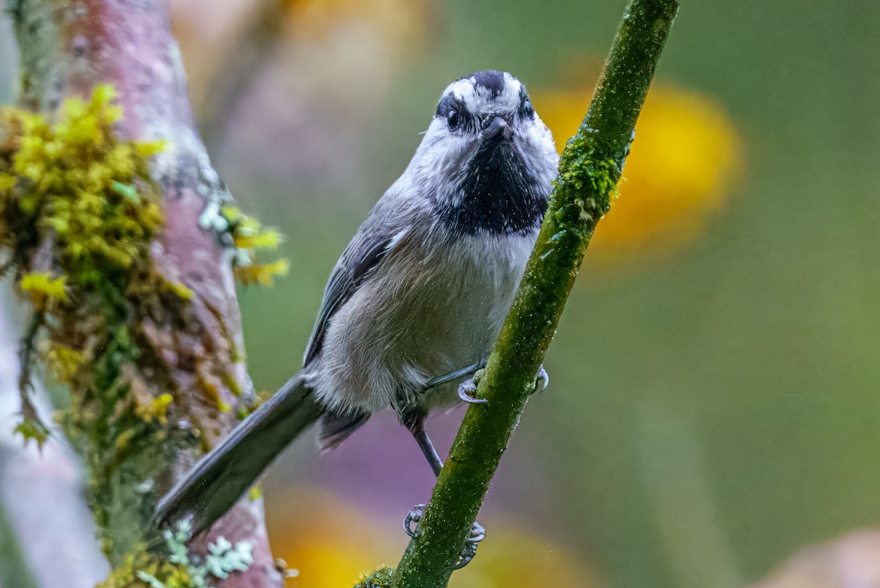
1. In this picture, how far from the camera is the mountain chickadee? Measure in m.
The estimated depth of the mountain chickadee from the camera is 0.195 m.
2. How much is the width of the mountain chickadee? Measure in m.
The mountain chickadee measures 0.047 m across.
